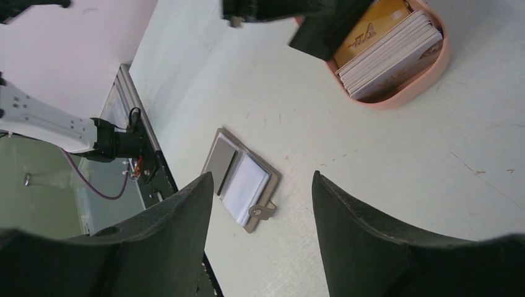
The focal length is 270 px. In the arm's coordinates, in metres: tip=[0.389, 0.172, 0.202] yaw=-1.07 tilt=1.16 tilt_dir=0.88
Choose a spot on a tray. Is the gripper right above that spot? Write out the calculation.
Tray: pixel (402, 95)
Going straight down, the gripper lands at: (375, 180)
Gap right in the image ≈ 0.042 m
Gap up in the image ≈ 0.079 m
Image right, in the arm's axes = (cos(yaw), sin(yaw)) = (cos(-1.07), sin(-1.07)) = (0.480, -0.877)
Image up, in the arm's axes = (-sin(yaw), cos(yaw)) = (0.877, 0.480)
Move = gap right × image right + gap up × image up = 0.042 × (0.480, -0.877) + 0.079 × (0.877, 0.480) = (0.089, 0.001) m
Target = tip + move = (0.389, 0.172) + (0.089, 0.001) = (0.478, 0.173) m
Length of the move = √(0.089² + 0.001²) = 0.089 m
Lined up (within 0.02 m)? 0.089 ≥ 0.02, so no
